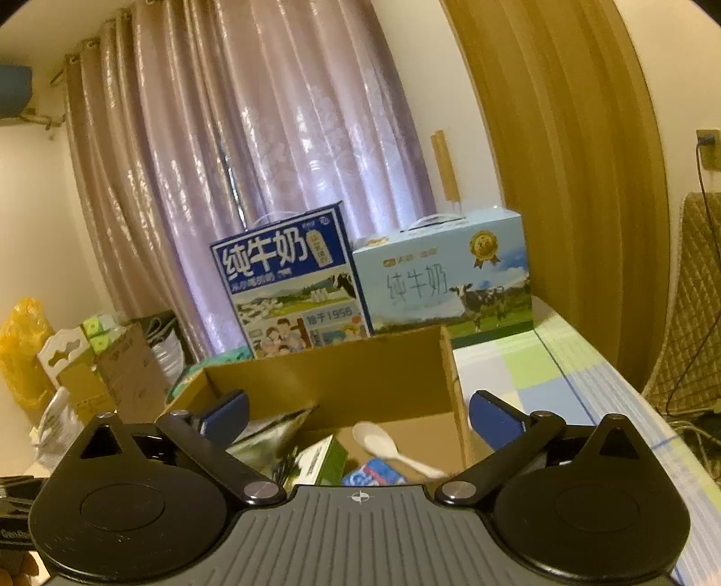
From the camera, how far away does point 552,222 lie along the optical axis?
59.6cm

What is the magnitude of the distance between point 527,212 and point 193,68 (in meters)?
1.59

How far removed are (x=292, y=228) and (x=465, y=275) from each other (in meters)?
0.28

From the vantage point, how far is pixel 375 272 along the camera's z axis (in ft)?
1.69

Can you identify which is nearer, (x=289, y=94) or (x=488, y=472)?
(x=488, y=472)

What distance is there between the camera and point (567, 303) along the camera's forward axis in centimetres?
65.5

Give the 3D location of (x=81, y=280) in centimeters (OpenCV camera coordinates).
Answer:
(-162.6, -18.3, 147.2)

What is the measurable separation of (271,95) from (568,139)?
1.24m

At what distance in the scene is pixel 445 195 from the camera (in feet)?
3.27

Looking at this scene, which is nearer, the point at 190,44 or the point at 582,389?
the point at 582,389

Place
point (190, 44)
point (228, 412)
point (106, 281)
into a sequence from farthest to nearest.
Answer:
1. point (106, 281)
2. point (190, 44)
3. point (228, 412)

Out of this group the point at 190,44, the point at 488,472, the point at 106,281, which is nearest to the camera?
the point at 488,472

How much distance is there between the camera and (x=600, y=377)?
1.198ft

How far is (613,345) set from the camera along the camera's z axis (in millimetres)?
691

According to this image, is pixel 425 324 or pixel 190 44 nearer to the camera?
pixel 425 324

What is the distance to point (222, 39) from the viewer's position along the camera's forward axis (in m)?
1.10

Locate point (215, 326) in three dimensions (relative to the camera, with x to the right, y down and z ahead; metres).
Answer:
(-0.733, 0.077, 1.610)

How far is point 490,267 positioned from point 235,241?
1.328 feet

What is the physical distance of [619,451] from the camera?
0.206 ft

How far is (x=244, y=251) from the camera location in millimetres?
514

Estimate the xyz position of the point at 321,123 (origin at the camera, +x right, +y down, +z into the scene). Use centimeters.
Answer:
(-15.9, -79.7, 127.2)

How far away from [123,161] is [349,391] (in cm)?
173.3

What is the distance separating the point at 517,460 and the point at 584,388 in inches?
15.69
